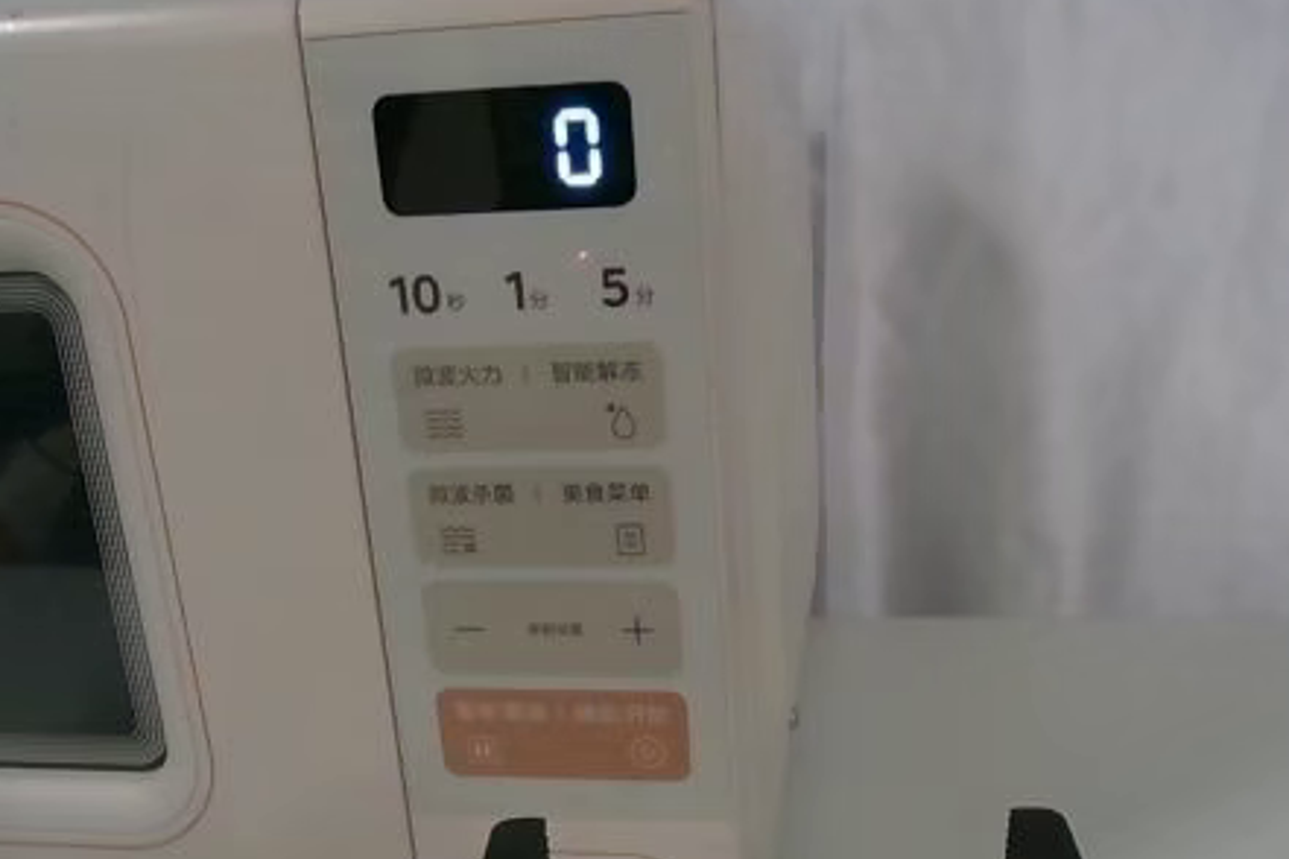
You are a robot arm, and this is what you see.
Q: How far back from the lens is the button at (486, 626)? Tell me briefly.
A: About 25.6 centimeters from the camera.
